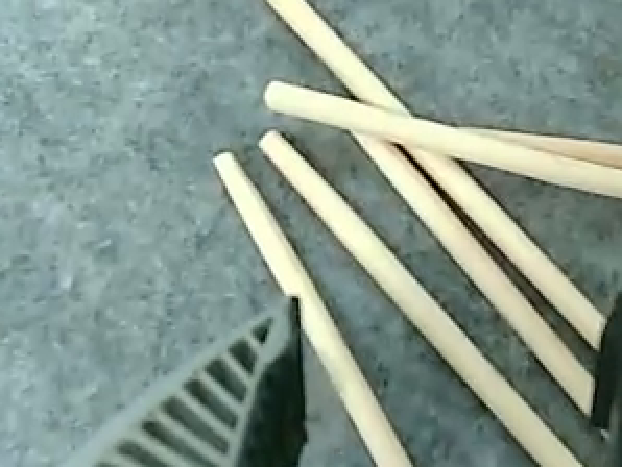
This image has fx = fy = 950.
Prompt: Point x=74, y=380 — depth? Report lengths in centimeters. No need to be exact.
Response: ~16cm

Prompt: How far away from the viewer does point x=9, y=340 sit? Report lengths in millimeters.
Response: ~158mm

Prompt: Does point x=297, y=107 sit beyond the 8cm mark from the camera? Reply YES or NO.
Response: YES

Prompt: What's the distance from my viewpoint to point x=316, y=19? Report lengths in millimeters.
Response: ~161mm

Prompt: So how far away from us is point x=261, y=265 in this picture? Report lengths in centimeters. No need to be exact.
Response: ~16cm

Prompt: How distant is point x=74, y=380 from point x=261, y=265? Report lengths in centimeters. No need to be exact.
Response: ~3cm

